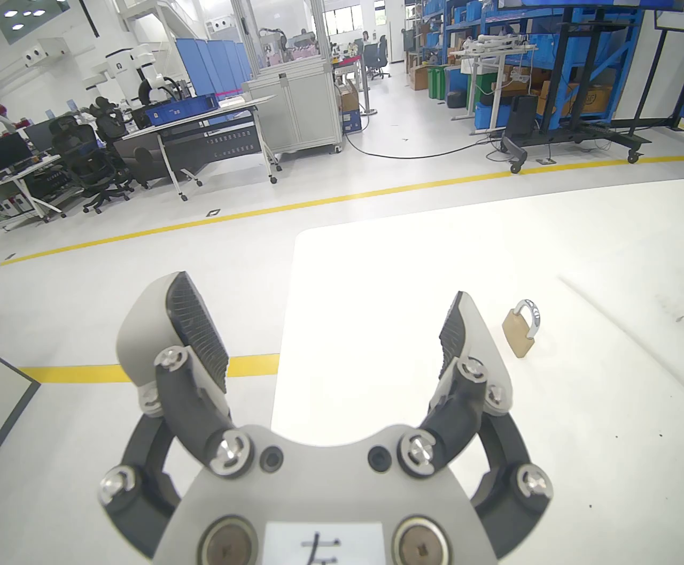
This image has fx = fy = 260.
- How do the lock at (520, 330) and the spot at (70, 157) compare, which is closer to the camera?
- The lock at (520, 330), I think.
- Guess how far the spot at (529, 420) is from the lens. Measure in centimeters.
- 24 cm from the camera.
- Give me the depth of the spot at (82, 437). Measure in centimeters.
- About 109 cm from the camera.
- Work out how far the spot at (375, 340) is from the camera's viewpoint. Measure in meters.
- It's roughly 0.33 m from the lens.
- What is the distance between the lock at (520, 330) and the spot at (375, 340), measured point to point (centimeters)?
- About 16 cm apart.
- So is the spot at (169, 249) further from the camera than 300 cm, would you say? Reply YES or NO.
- NO
